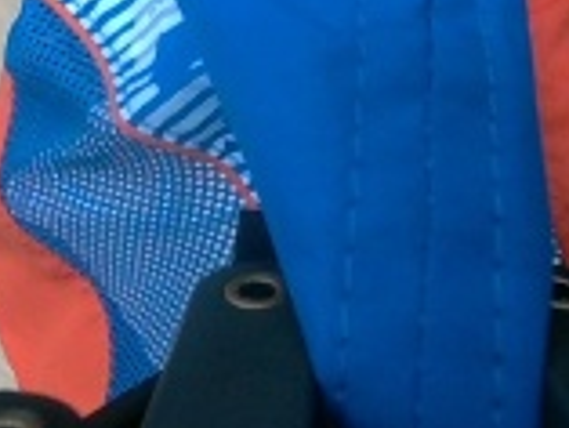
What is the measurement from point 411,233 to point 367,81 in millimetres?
15

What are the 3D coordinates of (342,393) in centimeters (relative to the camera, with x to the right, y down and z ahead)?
(0.5, 1.5, 7.1)

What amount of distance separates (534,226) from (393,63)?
2.0cm

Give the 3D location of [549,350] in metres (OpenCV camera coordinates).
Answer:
(0.024, 0.012, 0.072)

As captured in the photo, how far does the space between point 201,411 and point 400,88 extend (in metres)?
0.035

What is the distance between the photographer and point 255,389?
0.066 m

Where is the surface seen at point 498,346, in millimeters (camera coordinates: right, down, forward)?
(19, 11, 70)

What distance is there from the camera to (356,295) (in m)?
0.072

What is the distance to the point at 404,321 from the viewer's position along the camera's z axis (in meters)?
0.071

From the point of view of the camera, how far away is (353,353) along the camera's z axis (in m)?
0.071

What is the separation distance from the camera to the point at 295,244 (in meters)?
0.076

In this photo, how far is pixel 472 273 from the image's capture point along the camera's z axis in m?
0.071

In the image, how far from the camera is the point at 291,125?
0.261 feet

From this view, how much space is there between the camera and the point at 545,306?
0.236 ft

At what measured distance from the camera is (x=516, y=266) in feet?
0.234
